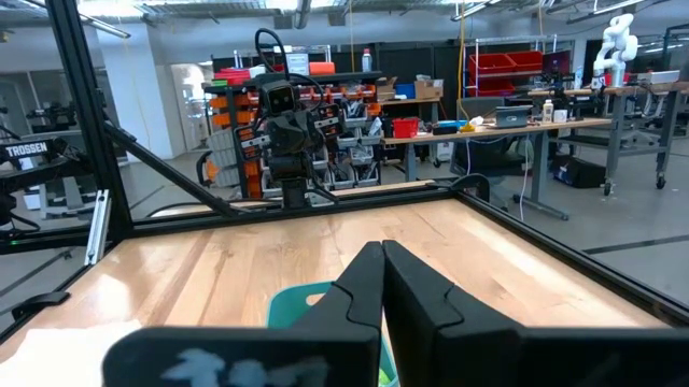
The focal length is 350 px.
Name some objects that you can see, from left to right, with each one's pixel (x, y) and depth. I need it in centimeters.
1. white paper sheet: [46, 357], 36.4 cm
2. red plastic bin: [234, 76], 254.7 cm
3. teal plastic bin: [289, 304], 36.6 cm
4. red plastic bin: [406, 127], 243.4 cm
5. blue plastic bin: [407, 89], 390.0 cm
6. cardboard box: [432, 88], 384.0 cm
7. red plastic bin: [487, 87], 436.7 cm
8. red plastic bin: [489, 63], 430.4 cm
9. black office chair: [494, 160], 294.2 cm
10. red plastic bin: [532, 60], 434.9 cm
11. white bottle: [548, 109], 267.1 cm
12. computer monitor: [557, 61], 370.6 cm

